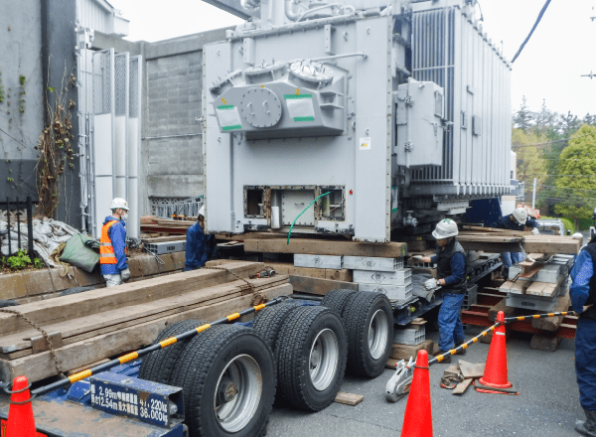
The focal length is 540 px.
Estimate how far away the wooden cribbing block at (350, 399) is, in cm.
518.0
